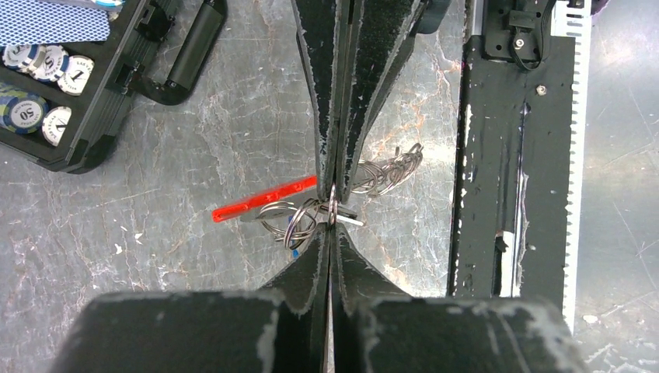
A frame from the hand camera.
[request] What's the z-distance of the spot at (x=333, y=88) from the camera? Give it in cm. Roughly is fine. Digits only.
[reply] 10
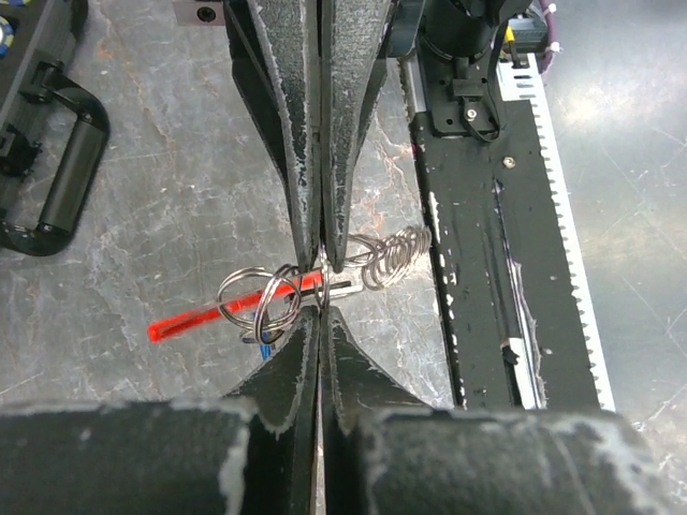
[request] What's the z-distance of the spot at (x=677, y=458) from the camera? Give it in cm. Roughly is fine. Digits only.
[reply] 38
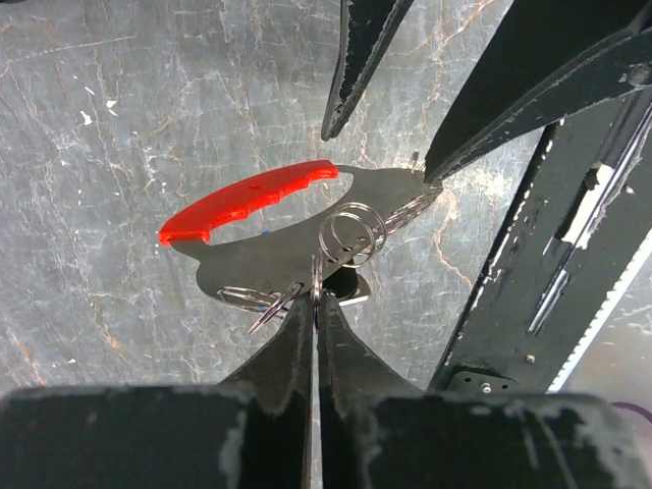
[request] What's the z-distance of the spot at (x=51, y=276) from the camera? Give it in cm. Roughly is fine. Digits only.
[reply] 41
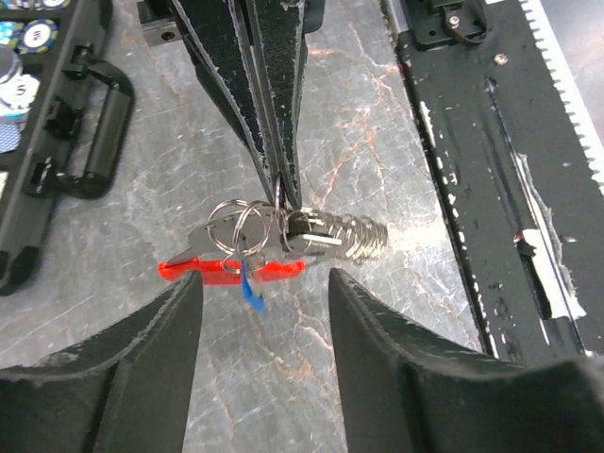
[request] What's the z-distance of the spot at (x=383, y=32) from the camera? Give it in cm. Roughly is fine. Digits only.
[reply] 40
